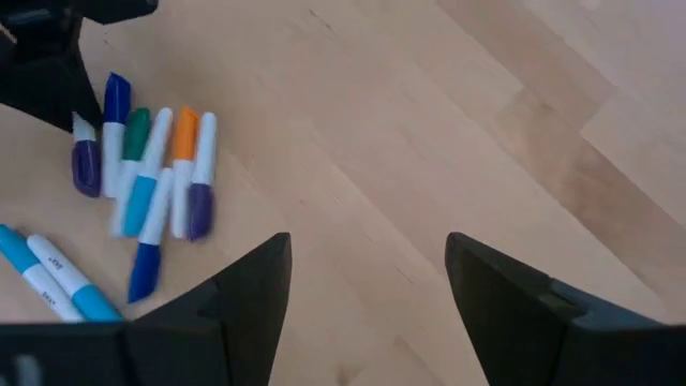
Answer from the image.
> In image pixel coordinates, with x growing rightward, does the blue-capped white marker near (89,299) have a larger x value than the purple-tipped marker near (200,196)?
no
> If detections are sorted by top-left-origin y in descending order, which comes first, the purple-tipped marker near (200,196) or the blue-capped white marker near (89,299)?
the blue-capped white marker
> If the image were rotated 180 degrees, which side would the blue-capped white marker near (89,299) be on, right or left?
right
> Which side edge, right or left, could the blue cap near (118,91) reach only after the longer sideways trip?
right
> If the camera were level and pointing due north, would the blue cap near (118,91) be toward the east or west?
west
